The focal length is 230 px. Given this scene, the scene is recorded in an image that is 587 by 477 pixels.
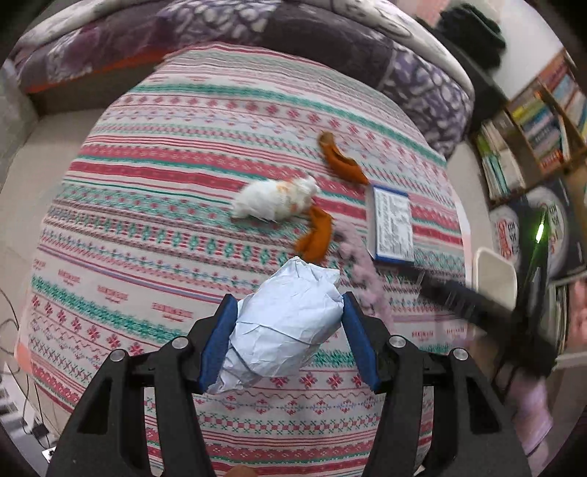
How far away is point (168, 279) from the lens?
0.624 feet

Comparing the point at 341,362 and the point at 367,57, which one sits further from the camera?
the point at 367,57

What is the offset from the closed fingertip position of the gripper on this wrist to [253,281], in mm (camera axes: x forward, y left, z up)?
(78, 33, -1)

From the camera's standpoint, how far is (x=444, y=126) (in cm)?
38.0

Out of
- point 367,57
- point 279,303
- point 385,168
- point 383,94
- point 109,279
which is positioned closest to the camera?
point 279,303

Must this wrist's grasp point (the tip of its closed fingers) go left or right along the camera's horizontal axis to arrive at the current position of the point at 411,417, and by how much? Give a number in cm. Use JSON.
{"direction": "right", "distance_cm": 3.3}

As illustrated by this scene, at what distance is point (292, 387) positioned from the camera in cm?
18.6

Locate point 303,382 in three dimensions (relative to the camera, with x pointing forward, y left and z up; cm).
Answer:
(18.9, -1.4, -13.6)

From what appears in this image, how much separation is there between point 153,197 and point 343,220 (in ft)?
0.690

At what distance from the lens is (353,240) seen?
24.2 cm

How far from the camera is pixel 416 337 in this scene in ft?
0.747

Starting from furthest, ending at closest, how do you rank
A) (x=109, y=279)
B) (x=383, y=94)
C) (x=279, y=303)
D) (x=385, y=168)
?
(x=383, y=94), (x=385, y=168), (x=109, y=279), (x=279, y=303)

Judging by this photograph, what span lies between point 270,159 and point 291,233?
9.1 centimetres

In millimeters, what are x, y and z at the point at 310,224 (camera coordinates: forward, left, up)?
(236, -23, 20)

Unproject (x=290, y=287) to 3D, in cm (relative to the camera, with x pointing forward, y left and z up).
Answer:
(10.6, -0.1, -2.1)

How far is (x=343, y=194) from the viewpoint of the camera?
0.256 metres

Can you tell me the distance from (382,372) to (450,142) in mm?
560

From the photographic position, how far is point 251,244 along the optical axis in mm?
218

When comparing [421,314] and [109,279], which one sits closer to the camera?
[109,279]

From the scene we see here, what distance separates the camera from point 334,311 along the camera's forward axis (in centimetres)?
10.5

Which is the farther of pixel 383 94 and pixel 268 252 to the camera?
pixel 383 94

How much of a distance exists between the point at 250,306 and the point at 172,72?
382 mm

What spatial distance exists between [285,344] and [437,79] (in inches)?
22.95

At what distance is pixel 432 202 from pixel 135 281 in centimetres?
39.4

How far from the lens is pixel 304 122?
270mm

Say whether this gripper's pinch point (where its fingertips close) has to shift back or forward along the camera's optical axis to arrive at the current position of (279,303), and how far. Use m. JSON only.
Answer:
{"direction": "back", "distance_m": 0.030}

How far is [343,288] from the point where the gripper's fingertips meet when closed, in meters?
0.110
